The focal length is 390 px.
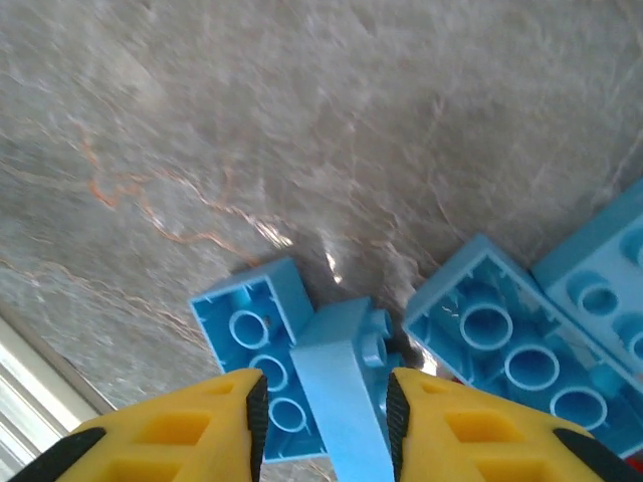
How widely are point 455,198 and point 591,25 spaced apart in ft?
0.178

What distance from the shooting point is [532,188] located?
0.112 m

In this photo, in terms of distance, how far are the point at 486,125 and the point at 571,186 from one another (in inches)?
1.14

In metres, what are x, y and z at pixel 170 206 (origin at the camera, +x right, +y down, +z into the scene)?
(-0.059, -0.012, 0.148)

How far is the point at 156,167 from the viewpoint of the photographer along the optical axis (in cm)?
14.5

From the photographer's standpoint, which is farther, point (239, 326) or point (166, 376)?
point (166, 376)

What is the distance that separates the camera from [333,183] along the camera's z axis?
0.128 m

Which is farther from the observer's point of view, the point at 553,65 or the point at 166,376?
the point at 166,376

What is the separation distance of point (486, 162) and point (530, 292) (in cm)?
4.0

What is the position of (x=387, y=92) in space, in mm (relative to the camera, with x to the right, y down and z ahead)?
(18, -43, 116)

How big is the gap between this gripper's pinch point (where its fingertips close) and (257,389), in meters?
0.019

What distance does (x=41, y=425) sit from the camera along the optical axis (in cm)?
20.6

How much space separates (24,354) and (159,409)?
177 mm

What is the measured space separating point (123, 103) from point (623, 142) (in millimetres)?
160

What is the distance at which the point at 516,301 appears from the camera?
110 millimetres

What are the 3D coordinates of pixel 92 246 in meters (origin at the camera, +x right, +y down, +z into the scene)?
(-0.098, 0.004, 0.164)

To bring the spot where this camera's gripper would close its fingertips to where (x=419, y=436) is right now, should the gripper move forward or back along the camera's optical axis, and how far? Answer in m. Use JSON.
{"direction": "back", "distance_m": 0.028}

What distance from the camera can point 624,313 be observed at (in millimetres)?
96

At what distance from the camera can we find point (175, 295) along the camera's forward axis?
0.519 feet

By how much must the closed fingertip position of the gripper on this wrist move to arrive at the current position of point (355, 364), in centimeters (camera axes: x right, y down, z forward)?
(0.8, -0.1, 1.3)

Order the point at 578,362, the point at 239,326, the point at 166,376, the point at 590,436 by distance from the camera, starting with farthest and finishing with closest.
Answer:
1. the point at 166,376
2. the point at 239,326
3. the point at 578,362
4. the point at 590,436

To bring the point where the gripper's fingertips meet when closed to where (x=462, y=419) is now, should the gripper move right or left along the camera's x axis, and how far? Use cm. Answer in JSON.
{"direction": "right", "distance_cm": 2.4}

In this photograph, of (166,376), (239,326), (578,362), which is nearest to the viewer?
(578,362)

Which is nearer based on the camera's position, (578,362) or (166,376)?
(578,362)

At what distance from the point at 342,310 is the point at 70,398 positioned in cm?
15.8

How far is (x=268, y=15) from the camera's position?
0.395 ft

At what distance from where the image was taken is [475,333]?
10.8cm
